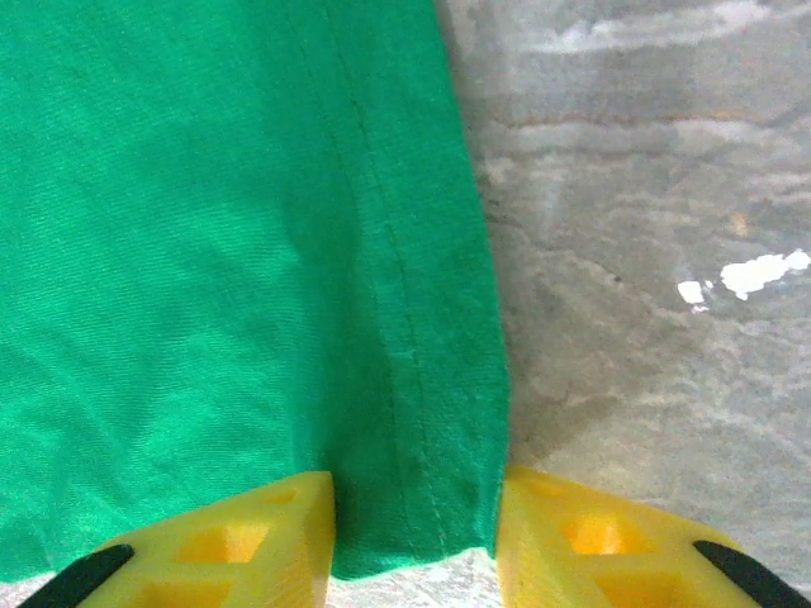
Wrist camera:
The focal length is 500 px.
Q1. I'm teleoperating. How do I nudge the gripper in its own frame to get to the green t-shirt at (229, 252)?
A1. Left 3.2 cm, up 4.3 cm, forward 1.4 cm.

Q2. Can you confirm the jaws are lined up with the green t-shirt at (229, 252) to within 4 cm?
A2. No.

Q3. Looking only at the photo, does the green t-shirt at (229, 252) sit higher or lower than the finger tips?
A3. Higher.

